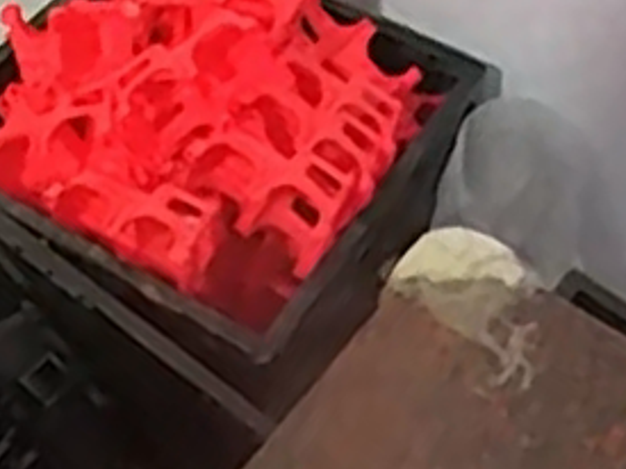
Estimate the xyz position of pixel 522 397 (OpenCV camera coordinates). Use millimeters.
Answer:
(116, 91, 786)

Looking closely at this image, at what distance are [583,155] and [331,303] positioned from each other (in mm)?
317

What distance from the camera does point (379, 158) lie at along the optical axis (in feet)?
4.214

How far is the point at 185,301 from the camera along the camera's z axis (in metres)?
1.180

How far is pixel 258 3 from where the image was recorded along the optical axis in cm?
125.8

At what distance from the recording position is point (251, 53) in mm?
1230

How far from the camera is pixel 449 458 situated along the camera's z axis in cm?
75.4

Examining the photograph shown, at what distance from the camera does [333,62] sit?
1327 mm

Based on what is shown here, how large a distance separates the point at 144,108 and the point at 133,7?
96 millimetres

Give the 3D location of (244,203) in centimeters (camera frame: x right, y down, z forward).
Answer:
(-6.4, -2.9, 126.5)

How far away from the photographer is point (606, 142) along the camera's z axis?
145.4 centimetres

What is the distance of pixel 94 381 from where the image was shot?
3.869 ft

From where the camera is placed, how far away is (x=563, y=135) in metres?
1.391

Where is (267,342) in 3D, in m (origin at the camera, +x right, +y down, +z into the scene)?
(-0.040, 0.091, 1.165)
